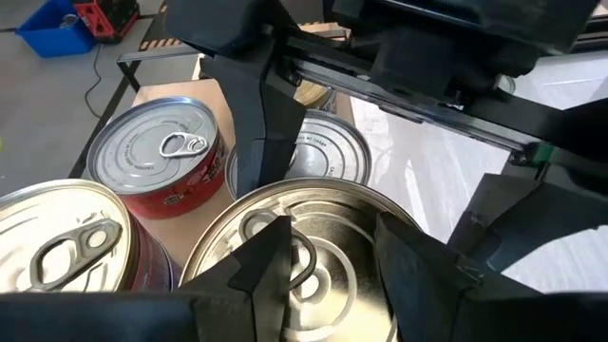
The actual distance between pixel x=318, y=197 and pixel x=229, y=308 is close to 0.075 m.
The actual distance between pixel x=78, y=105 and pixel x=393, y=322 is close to 2.135 m.
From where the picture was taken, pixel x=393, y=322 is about 0.093 m away.
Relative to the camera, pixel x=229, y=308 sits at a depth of 0.045 m.
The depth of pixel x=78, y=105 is 1.718 m.
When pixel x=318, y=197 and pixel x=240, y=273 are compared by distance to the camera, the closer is pixel x=240, y=273.
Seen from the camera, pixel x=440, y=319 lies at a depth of 0.064 m.
